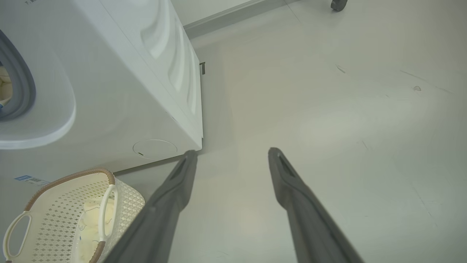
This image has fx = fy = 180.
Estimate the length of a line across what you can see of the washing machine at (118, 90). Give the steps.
Real span ≈ 38.6 cm
Edge pixels: (36, 90), (200, 90)
Apparent span = 200 − 36 = 164 px
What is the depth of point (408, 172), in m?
0.369
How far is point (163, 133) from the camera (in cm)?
42.1
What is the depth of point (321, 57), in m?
0.603
